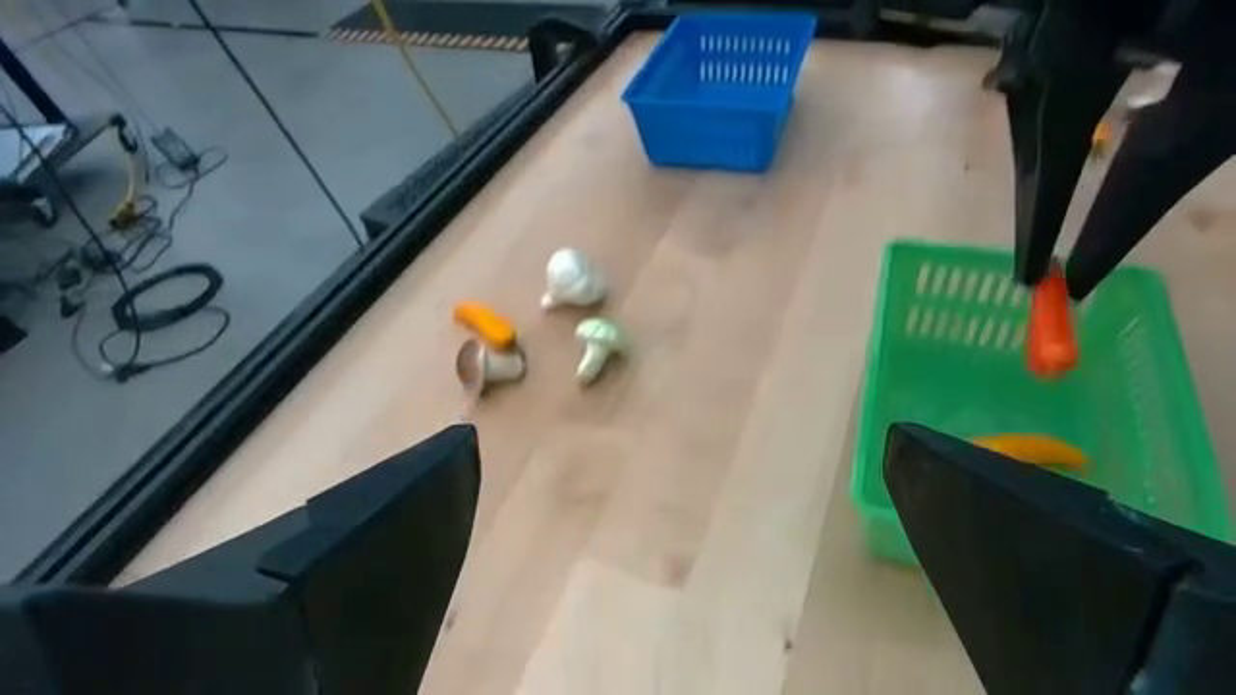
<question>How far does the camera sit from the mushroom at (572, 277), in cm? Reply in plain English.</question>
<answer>Seen from the camera, the mushroom at (572, 277) lies at a depth of 36.1 centimeters.</answer>
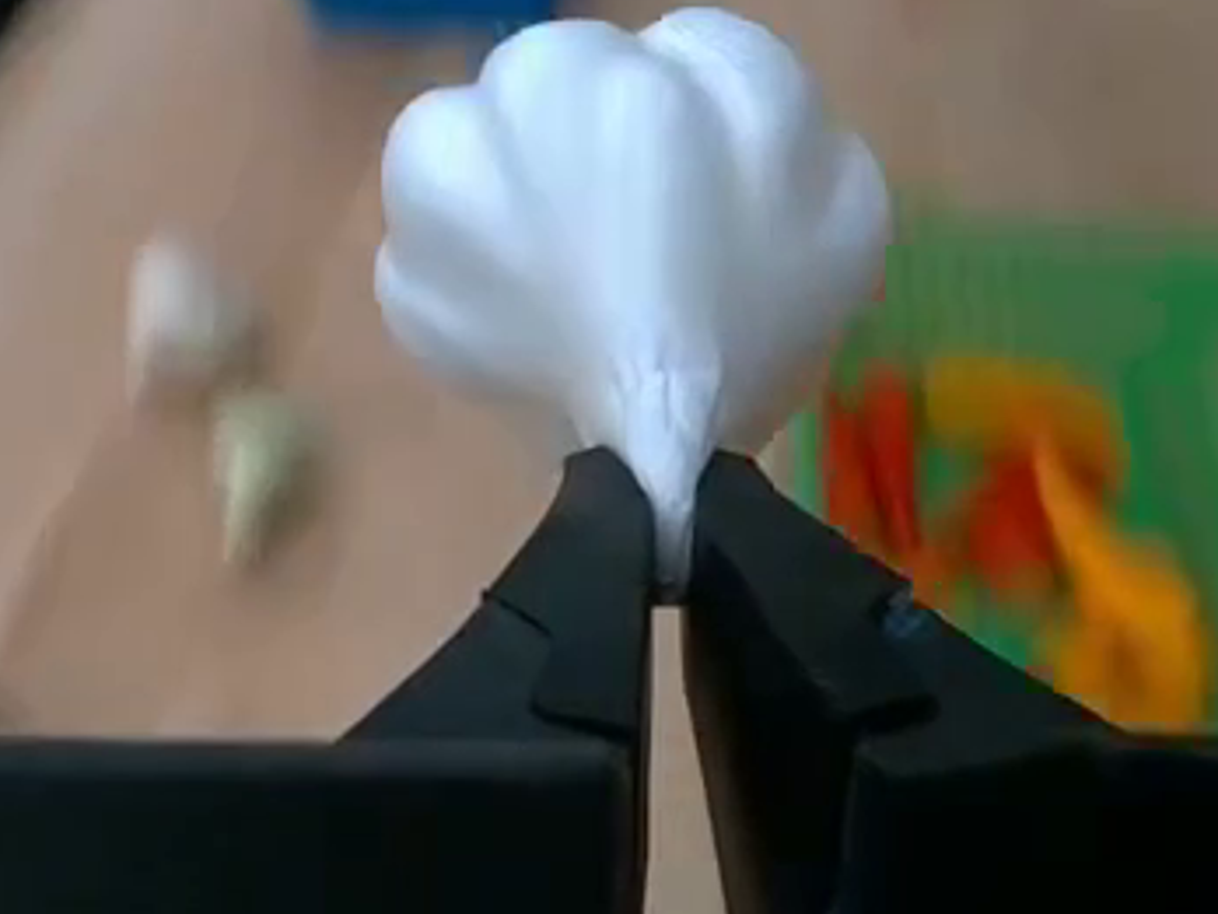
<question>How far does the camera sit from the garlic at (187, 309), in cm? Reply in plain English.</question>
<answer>Seen from the camera, the garlic at (187, 309) lies at a depth of 31.2 centimeters.</answer>
